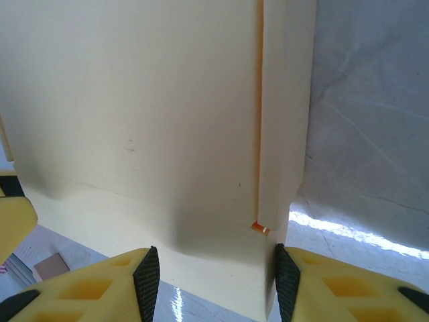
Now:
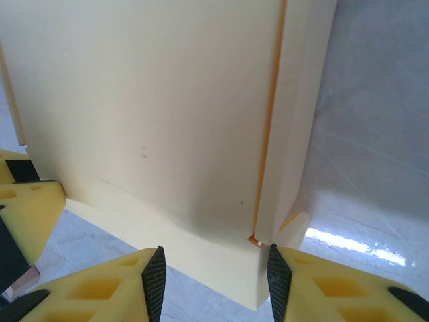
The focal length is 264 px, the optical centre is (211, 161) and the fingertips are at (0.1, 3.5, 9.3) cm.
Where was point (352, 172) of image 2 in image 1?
[386, 142]
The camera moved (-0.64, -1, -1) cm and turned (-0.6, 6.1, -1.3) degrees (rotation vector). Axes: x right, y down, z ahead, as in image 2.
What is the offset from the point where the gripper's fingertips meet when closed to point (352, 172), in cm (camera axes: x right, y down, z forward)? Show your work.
Match in image 1: (386, 142)
Lens distortion: small
Without the rotation = (386, 142) rotated by (0.6, -6.1, 1.3) degrees = (349, 144)
Parallax in y = 144 - 172 = -28 px
Pixels from centre = 144 - 161 = -17 px
Depth = (focal length * move down - pixels from centre * move ahead) / parallax = (264 * (-1) - (-17) * (-1)) / (-28) = (-264 - 17) / (-28) = -281 / (-28) = 10.0 cm
Right of the camera = (x - centre x) * depth / focal length = (352 - 211) * 10.0 / 264 = 5.3 cm
Down from the camera = (y - centre y) * depth / focal length = (172 - 161) * 10.0 / 264 = 0.4 cm
Offset = (right, down, depth) - fingertips = (5.3, 0.4, 10.0) - (0.1, 3.5, 9.3) = (5.2, -3.1, 0.7) cm
If I closed now, would that point be between the fingertips? no
